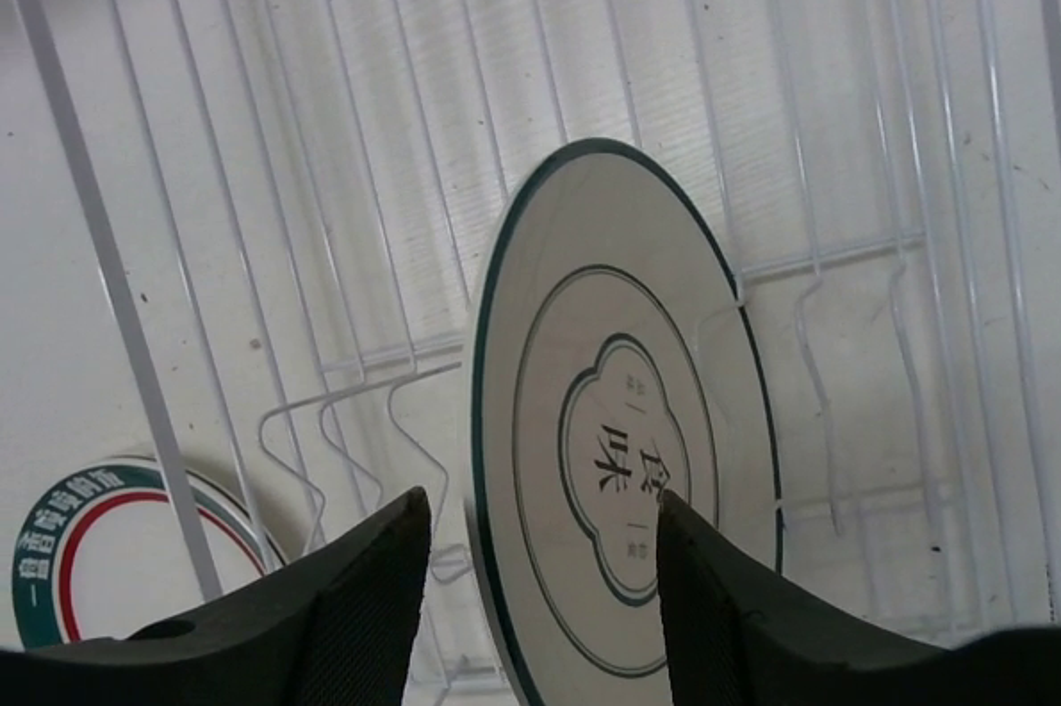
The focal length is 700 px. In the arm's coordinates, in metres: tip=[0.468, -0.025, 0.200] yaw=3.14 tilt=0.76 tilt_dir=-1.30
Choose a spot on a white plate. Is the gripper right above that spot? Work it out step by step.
White plate: at (600, 412)
Where the gripper would land: (590, 460)
Gap right in the image ≈ -0.001 m
Gap up in the image ≈ 0.012 m
Image right, in the arm's axes = (cos(yaw), sin(yaw)) = (cos(3.14), sin(3.14)) = (-1.000, 0.002)
Image up, in the arm's axes = (-sin(yaw), cos(yaw)) = (-0.002, -1.000)
Move = gap right * image right + gap up * image up = -0.001 * (-1.000, 0.002) + 0.012 * (-0.002, -1.000) = (0.001, -0.012) m
New position = tip + move = (0.468, -0.025) + (0.001, -0.012) = (0.469, -0.037) m
Length of the move = sqrt(0.001^2 + (-0.012)^2) = 0.012 m
Lined up (within 0.02 m)? 0.012 < 0.02, so yes
